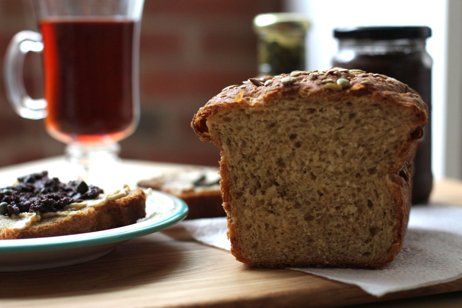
Q1. Not the pixel distance, the real one: how far is the glass jar near x=400, y=67 from the loaf of bread near x=315, y=165?
(A) 6.1 inches
(B) 2.1 inches
(C) 3.6 inches
A1. (A) 6.1 inches

Q2. Say the depth of the small jar with green contents near x=281, y=42.
(A) 28.1 inches
(B) 109.7 inches
(C) 55.5 inches
A2. (A) 28.1 inches

Q3. dist the small jar with green contents near x=281, y=42 to the black jar lid near x=383, y=32?
(A) 2.8 inches
(B) 13.0 inches
(C) 6.0 inches
(D) 1.3 inches
A3. (C) 6.0 inches

Q4. Report the depth value at the glass jar near x=400, y=67.
(A) 50.3 inches
(B) 22.9 inches
A4. (B) 22.9 inches

Q5. Measure the point at x=104, y=56 to the point at x=296, y=228, straight line.
(A) 5.6 inches
(B) 11.6 inches
A5. (B) 11.6 inches

Q6. the depth at the black jar lid near x=383, y=32?
(A) 15.4 inches
(B) 10.6 inches
(C) 22.6 inches
(D) 33.1 inches
A6. (C) 22.6 inches

